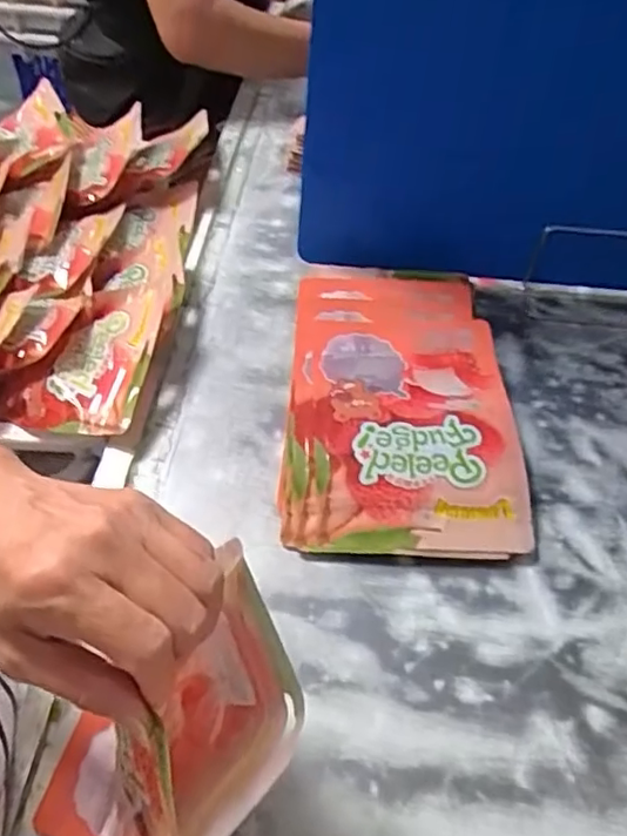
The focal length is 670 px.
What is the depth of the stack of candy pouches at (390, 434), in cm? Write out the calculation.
Edges: (406, 277), (406, 555)
Actual span ≈ 23.2 cm
Apparent span = 555 − 277 = 278 px
Depth = focal length × actual span / apparent span = 670 × 23.2 / 278 = 55.9 cm
